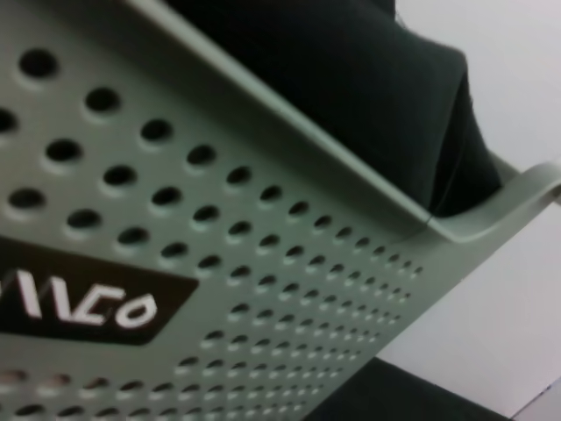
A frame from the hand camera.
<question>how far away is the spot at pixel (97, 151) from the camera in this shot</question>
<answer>approx. 83 mm</answer>
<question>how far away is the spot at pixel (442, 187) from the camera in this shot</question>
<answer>approx. 141 mm</answer>
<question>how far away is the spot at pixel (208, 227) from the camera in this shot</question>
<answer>approx. 106 mm</answer>
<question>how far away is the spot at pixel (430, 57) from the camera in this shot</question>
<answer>approx. 99 mm</answer>
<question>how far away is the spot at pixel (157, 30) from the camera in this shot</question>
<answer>approx. 72 mm</answer>
